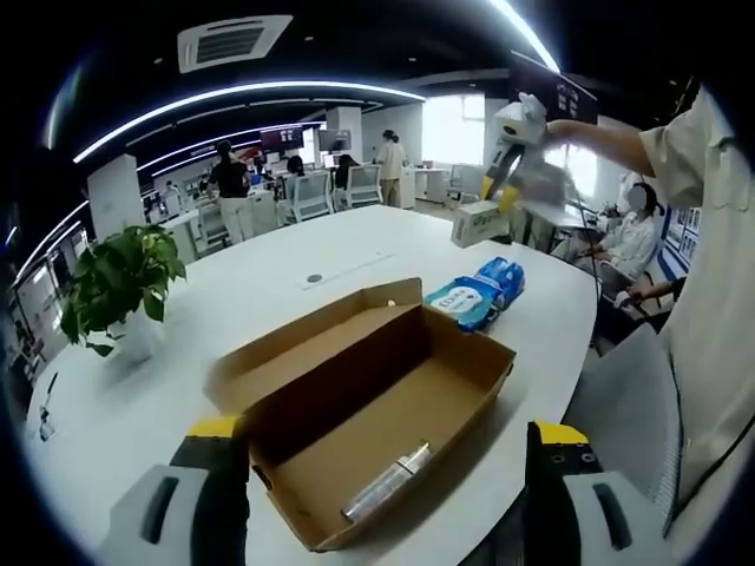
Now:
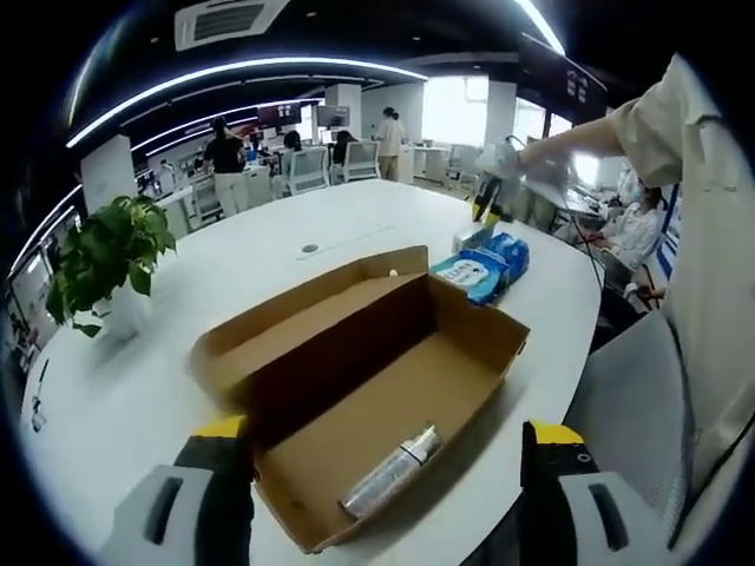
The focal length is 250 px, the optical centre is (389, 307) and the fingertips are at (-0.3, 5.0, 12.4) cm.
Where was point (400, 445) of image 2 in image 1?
[396, 460]
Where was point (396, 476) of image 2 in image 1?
[393, 488]
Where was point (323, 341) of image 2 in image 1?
[329, 368]
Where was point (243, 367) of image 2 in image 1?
[256, 391]
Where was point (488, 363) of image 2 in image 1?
[479, 385]
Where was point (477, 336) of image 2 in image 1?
[468, 360]
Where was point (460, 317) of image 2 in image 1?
[452, 344]
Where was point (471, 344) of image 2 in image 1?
[463, 368]
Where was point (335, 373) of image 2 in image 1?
[339, 397]
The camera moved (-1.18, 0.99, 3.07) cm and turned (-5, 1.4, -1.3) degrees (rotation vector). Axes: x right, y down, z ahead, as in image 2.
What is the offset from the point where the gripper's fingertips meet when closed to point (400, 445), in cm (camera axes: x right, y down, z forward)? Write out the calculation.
Same point in image 1: (396, 460)
Lens distortion: too large to triangulate
Depth by eye ≈ 23.3 cm
Right of the camera ≈ 1.2 cm
Down from the camera ≈ 14.4 cm
From the fingertips = (right, down, depth) − fingertips = (1.2, 14.4, 23.3) − (-0.3, 5.0, 12.4) = (1.5, 9.4, 10.9) cm
If I closed now, would that point be between the fingertips? no
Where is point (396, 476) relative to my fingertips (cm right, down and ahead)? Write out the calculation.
Same point in image 1: (393, 488)
Lens distortion: too large to triangulate
Depth by eye ≈ 18.3 cm
Right of the camera ≈ 0.7 cm
Down from the camera ≈ 14.9 cm
From the fingertips = (right, down, depth) − fingertips = (0.7, 14.9, 18.3) − (-0.3, 5.0, 12.4) = (1.0, 9.9, 5.9) cm
If I closed now, would that point be between the fingertips? no
